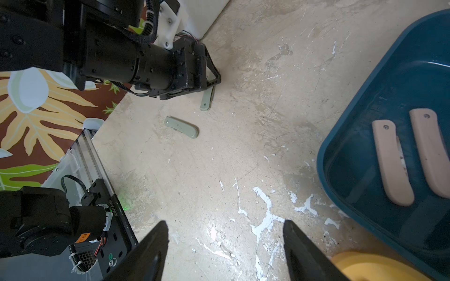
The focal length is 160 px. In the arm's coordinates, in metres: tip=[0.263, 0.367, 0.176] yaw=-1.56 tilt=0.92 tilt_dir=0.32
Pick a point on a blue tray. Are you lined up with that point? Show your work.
Blue tray: pixel (406, 83)
Going straight down, the gripper lands at: (265, 220)
Offset right in the picture ~ 0.209 m
Offset up in the picture ~ 0.164 m
Picture right, in the arm's axes = (cos(yaw), sin(yaw)) = (cos(-1.56), sin(-1.56)) = (0.011, -1.000)
Picture up, in the arm's axes = (-sin(yaw), cos(yaw)) = (1.000, 0.011)
Move = offset right * picture right + offset up * picture up = 0.209 * (0.011, -1.000) + 0.164 * (1.000, 0.011) = (0.166, -0.207) m
Target = tip + move = (0.263, 0.367) + (0.166, -0.207) = (0.429, 0.160) m
Length of the move = sqrt(0.166**2 + (-0.207)**2) = 0.265 m
Lined up (within 0.02 m)? 0.265 >= 0.02, so no
